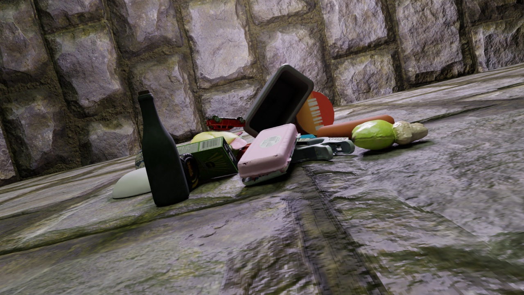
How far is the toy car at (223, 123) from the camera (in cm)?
87.4
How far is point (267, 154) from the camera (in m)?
0.609
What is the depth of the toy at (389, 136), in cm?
59.9
